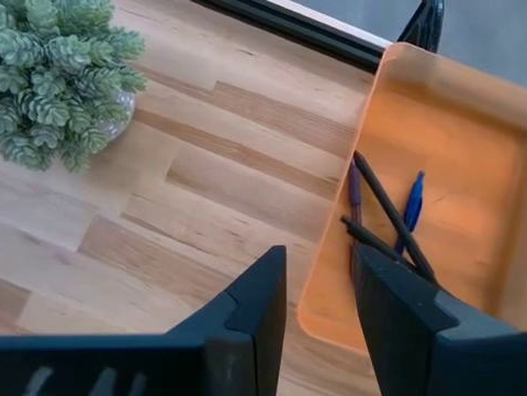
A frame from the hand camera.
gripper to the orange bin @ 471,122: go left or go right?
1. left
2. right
2
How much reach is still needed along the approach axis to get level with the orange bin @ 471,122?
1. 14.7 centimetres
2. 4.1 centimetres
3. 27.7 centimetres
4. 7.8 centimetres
3
